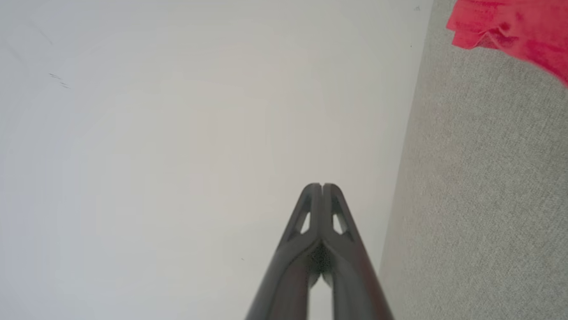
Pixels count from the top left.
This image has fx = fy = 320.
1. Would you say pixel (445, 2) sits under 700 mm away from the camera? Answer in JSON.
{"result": true}
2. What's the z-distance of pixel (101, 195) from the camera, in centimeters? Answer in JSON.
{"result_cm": 74}
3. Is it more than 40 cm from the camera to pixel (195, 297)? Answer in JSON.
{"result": true}
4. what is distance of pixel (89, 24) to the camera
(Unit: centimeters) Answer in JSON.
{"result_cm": 55}
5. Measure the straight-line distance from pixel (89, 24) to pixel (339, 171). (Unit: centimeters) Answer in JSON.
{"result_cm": 55}
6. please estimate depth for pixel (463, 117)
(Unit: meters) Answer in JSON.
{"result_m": 0.24}
